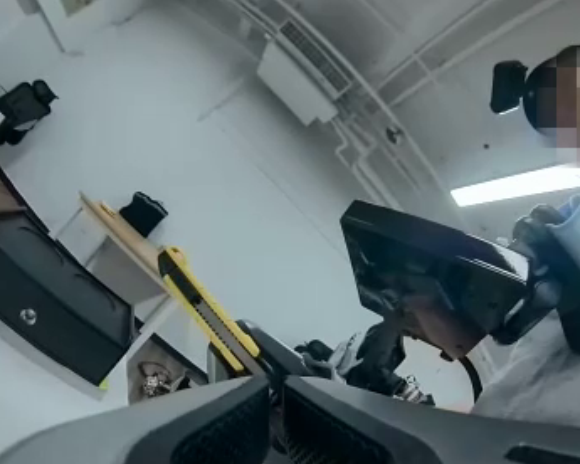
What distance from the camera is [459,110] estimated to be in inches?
86.01

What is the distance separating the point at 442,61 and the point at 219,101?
89.78 inches

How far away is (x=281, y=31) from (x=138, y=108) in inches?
64.49

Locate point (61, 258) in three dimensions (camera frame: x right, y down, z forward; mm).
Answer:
(-338, 32, 294)

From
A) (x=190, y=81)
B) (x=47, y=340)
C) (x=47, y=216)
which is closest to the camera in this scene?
(x=47, y=340)

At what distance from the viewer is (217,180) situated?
2.600 meters

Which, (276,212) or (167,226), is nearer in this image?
(167,226)

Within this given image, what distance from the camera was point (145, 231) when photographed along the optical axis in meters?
2.137

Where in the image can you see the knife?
(202, 305)

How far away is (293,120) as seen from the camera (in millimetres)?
2957

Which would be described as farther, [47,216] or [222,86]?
[222,86]

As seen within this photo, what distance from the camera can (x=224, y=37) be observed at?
106.80 inches

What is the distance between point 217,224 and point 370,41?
7.855ft

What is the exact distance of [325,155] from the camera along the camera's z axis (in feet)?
10.098

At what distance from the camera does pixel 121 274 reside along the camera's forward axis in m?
2.199

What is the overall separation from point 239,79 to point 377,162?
6.270ft

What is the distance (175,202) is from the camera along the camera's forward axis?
2.432 metres

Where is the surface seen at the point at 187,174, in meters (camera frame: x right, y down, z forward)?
(-1.051, -0.613, 2.491)
